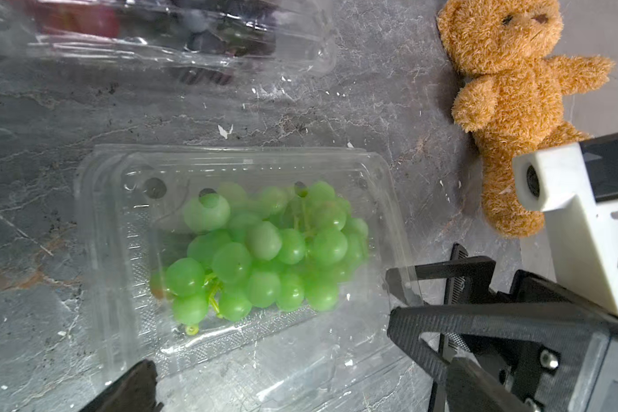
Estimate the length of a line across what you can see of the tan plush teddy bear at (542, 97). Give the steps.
Actual size ≈ 20.2 cm
Opposite edges: (459, 124), (607, 76)
Size in pixels = sqrt((607 - 459)^2 + (124 - 76)^2) = 156 px
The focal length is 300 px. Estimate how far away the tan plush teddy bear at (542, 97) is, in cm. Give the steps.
Depth = focal length * actual size / size in pixels = 300 * 20.2 / 156 = 38.8 cm
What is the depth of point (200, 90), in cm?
20.2
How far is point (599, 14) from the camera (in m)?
0.45
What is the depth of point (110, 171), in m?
0.17
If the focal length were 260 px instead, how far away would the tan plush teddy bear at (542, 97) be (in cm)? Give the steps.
Depth = focal length * actual size / size in pixels = 260 * 20.2 / 156 = 33.7 cm
